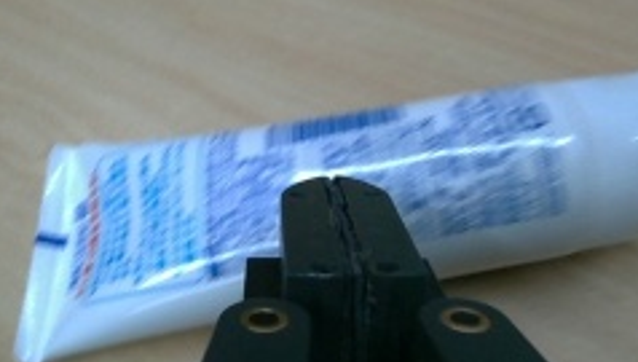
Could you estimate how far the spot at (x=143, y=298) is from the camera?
131 mm
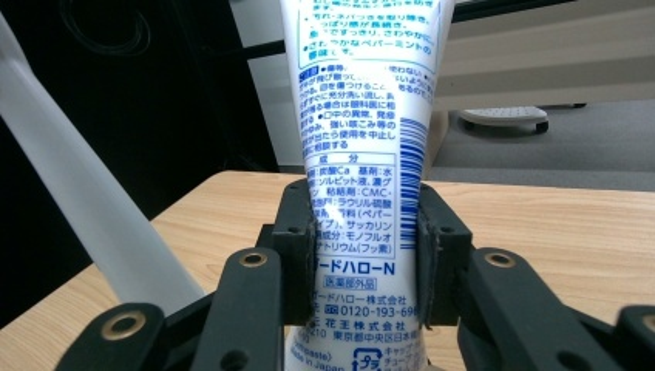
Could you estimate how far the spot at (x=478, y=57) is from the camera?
1099 mm
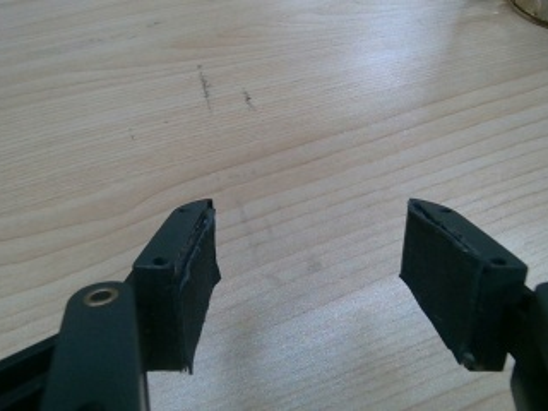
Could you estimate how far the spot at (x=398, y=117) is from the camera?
187 mm
